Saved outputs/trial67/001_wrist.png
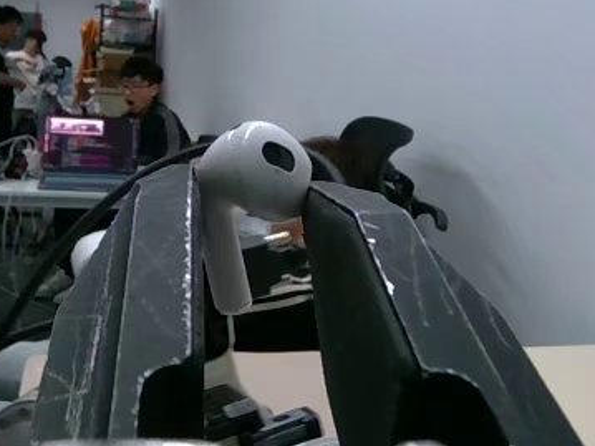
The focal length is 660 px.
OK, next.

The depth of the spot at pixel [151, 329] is 0.062 m.
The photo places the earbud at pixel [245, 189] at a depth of 0.101 m.
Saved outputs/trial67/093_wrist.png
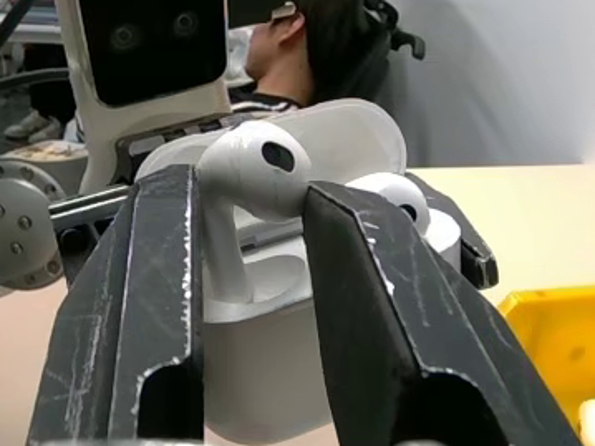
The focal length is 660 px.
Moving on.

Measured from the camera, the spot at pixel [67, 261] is 0.150 m away.
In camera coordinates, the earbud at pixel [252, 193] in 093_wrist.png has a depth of 0.098 m.
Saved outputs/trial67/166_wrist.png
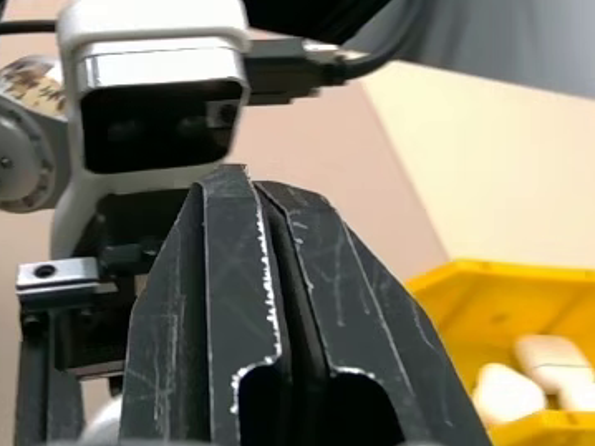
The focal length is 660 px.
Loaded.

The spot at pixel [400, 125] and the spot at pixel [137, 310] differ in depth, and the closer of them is the spot at pixel [137, 310].
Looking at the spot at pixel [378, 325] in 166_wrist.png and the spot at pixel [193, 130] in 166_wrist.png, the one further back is the spot at pixel [193, 130] in 166_wrist.png.
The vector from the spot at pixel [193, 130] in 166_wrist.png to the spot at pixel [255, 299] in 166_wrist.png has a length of 0.108 m.
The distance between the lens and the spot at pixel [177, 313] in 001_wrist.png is 0.063 m.
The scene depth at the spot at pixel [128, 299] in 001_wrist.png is 0.065 m.
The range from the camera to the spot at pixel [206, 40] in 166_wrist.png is 0.153 m.
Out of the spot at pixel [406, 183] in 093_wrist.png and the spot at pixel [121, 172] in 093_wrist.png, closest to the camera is the spot at pixel [406, 183] in 093_wrist.png.
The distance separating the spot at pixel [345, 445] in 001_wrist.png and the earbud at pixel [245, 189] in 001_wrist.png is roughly 0.039 m.
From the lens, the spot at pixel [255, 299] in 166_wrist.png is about 0.066 m away.
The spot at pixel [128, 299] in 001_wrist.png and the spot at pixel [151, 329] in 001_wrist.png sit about 0.005 m from each other.
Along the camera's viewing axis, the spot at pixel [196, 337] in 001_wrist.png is 0.062 m out.
